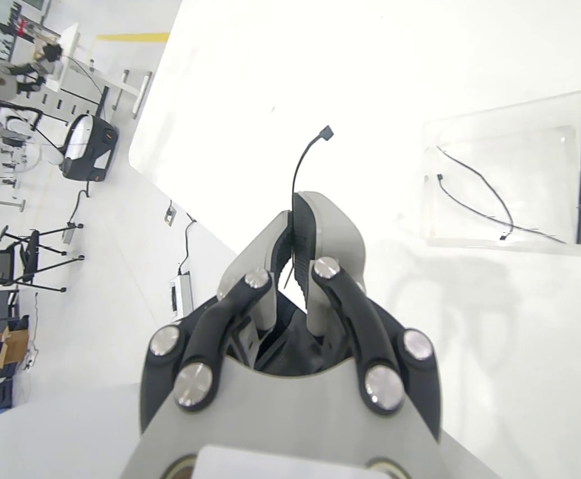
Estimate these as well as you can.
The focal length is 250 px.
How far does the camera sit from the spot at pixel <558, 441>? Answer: 17.1 cm.
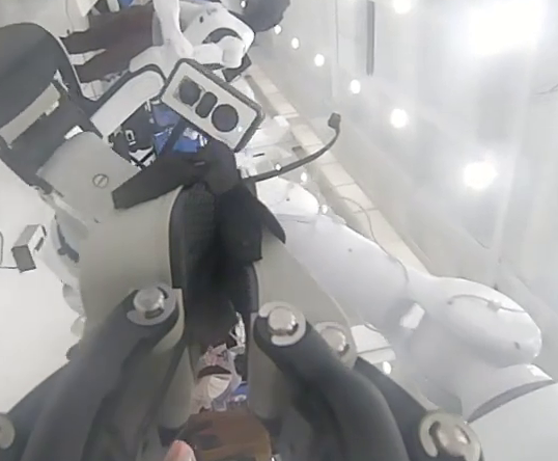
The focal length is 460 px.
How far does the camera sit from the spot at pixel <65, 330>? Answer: 246.4 cm.
